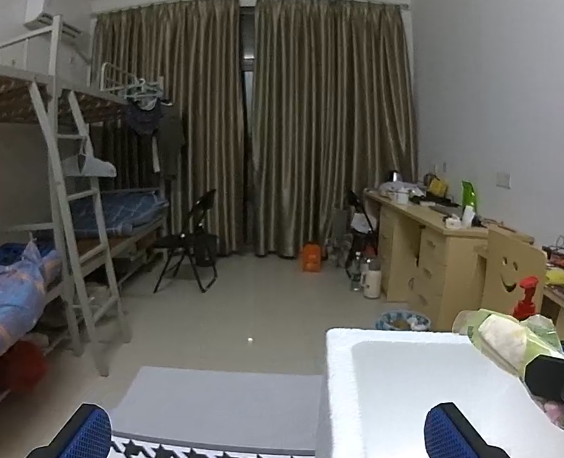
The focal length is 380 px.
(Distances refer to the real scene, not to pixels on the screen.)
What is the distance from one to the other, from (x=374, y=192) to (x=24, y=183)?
2.90 metres

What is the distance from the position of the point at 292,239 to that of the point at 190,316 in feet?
5.16

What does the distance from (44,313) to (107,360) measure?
1.786 ft

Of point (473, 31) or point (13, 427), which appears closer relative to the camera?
point (13, 427)

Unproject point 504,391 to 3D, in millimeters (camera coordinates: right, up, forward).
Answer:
(180, -120, 245)

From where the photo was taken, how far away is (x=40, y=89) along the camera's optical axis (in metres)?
1.46

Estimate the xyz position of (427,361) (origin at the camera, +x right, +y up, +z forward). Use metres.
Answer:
(0.113, -0.098, 0.263)

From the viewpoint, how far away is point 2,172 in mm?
2236

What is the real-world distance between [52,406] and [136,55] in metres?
3.35

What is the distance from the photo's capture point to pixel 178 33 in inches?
132.94

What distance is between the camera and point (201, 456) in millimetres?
324

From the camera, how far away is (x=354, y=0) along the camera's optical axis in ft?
10.98

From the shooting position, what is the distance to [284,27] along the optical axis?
3387mm

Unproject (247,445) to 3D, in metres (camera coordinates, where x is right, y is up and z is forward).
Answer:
(-0.035, -0.221, 0.345)

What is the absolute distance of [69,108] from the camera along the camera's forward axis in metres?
1.70

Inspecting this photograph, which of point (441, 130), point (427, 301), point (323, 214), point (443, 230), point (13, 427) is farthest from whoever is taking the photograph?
point (323, 214)

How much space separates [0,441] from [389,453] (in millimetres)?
1557

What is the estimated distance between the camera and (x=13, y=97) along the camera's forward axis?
1.57 meters

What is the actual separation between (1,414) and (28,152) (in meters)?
2.15

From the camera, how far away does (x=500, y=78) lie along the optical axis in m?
1.97

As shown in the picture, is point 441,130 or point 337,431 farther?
point 441,130

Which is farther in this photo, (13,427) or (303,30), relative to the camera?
(303,30)

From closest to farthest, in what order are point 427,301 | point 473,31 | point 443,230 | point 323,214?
point 443,230
point 427,301
point 473,31
point 323,214
